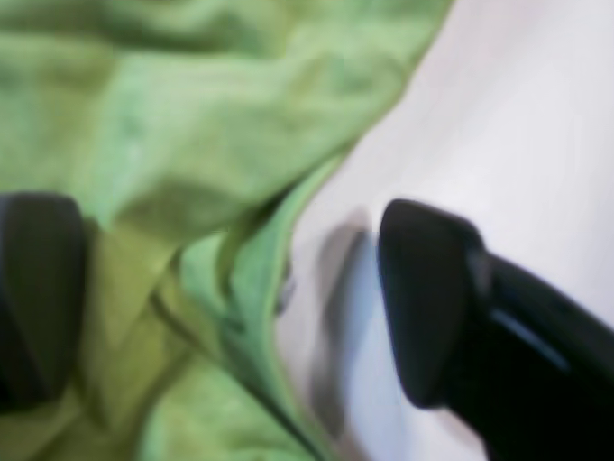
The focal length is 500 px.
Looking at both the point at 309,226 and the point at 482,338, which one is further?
the point at 309,226

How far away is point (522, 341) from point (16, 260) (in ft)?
0.231

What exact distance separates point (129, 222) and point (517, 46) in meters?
0.111

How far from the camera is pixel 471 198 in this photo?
0.135 metres

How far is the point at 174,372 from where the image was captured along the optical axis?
95 mm

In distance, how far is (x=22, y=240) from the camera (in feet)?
0.224

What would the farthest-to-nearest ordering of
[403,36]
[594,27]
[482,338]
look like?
1. [594,27]
2. [403,36]
3. [482,338]

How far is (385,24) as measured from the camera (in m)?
0.109

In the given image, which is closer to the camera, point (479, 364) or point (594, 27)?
point (479, 364)

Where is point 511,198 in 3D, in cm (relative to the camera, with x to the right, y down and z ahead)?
(5.1, -0.8, 13.7)

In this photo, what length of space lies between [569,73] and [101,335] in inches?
5.29

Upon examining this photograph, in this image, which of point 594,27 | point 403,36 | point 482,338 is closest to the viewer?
point 482,338

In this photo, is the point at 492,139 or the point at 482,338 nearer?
the point at 482,338

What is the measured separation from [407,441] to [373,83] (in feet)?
0.280

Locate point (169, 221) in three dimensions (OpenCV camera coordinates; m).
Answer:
(-0.028, -0.002, 0.096)

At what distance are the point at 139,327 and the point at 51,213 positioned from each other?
0.093 ft

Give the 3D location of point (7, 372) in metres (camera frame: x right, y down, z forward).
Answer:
(-0.045, 0.021, 0.067)

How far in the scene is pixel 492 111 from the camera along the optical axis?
13.9cm

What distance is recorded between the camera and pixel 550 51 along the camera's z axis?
14.4 centimetres

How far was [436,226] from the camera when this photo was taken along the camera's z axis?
0.082 m

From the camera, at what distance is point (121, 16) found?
0.099 meters

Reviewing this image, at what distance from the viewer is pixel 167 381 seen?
9.4 cm

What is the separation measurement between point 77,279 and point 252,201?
3.7 centimetres
